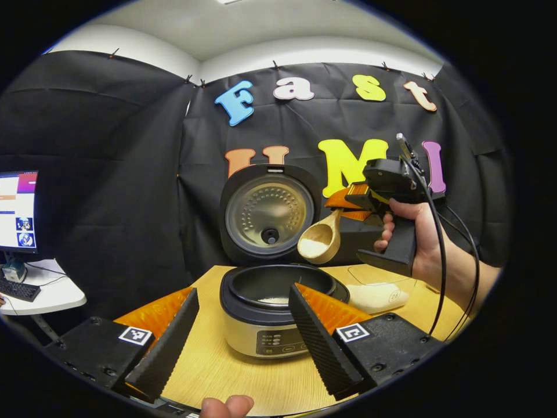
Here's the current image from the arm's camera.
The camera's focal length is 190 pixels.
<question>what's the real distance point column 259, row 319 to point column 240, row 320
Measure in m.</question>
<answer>Just about 0.025 meters.</answer>
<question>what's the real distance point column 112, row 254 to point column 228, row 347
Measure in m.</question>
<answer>Just about 0.724 meters.</answer>
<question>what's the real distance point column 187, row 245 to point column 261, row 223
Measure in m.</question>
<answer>Just about 0.651 meters.</answer>
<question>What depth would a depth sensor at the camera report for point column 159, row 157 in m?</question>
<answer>Somewhere near 0.776 meters.</answer>
